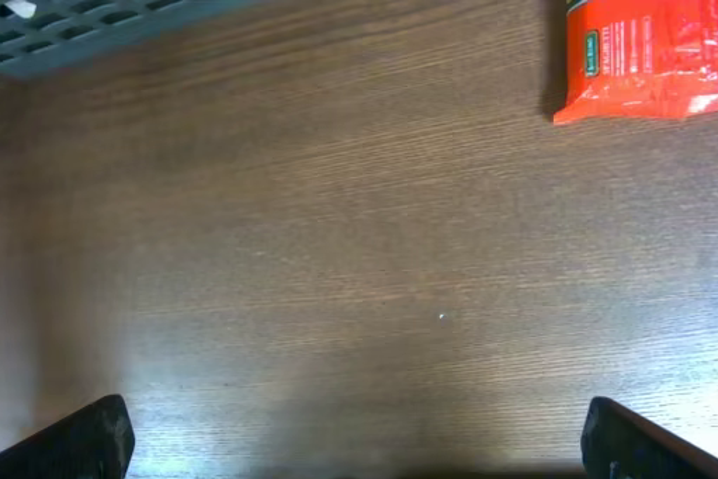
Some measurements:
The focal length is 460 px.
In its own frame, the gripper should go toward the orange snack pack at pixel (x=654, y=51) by 6.1 inches to the right and 2.7 inches up.
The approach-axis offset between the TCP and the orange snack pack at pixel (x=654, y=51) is 7.5 inches.
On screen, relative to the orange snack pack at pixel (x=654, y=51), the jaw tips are lower.
